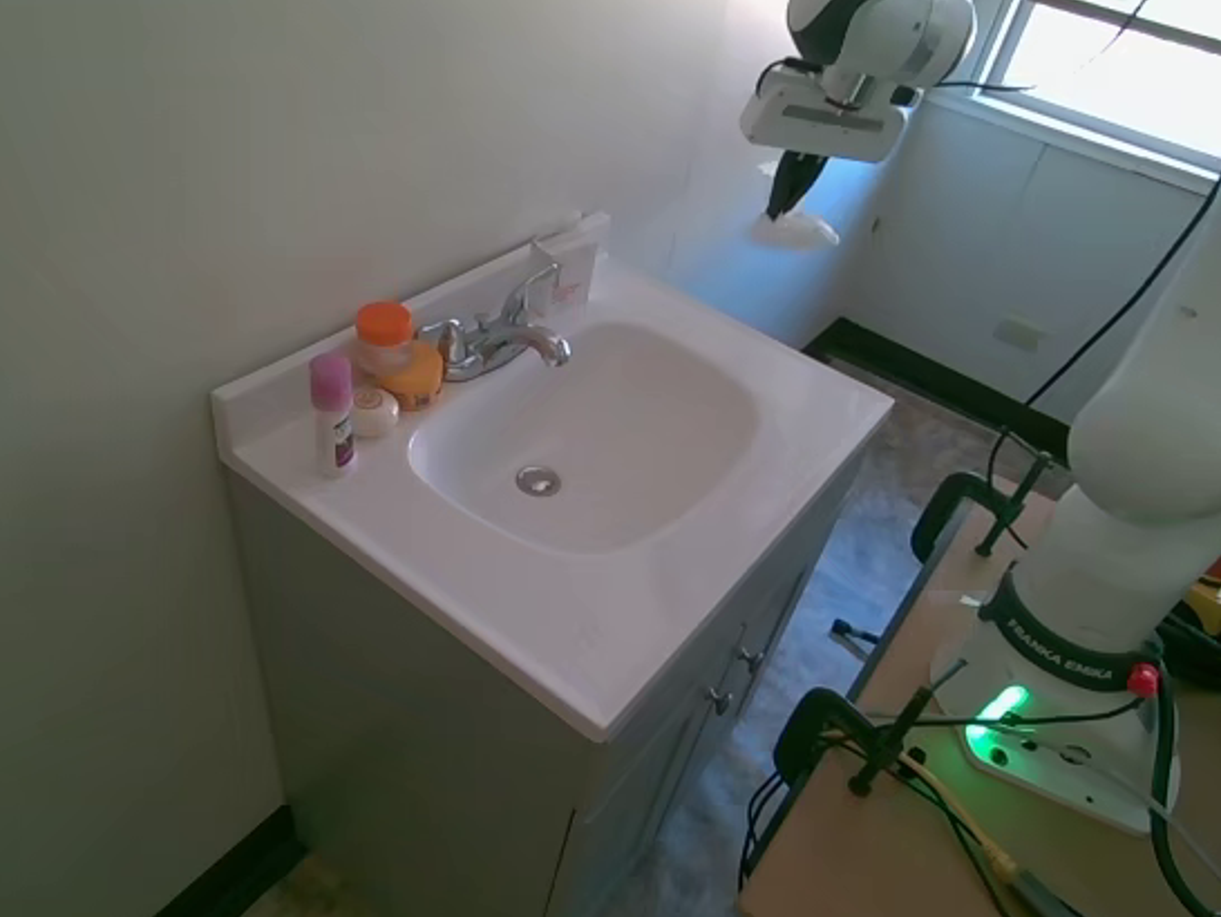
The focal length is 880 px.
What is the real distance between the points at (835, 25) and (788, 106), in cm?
17.5
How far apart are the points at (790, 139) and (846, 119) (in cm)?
6.9
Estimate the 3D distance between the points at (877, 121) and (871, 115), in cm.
1.8
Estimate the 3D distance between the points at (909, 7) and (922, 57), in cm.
4.8
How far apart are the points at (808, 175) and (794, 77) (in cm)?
13.1
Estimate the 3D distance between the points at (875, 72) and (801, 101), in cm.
12.6
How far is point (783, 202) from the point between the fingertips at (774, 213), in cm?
2.7
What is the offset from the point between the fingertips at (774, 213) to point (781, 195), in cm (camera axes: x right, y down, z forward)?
0.0, -1.1, -3.5
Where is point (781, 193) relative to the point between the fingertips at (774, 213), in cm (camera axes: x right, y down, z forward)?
0.0, -1.4, -3.6
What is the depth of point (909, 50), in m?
0.841
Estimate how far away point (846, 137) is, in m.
1.037
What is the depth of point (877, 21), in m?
0.820
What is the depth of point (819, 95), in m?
0.985
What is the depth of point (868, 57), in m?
0.847
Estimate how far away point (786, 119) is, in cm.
99.9
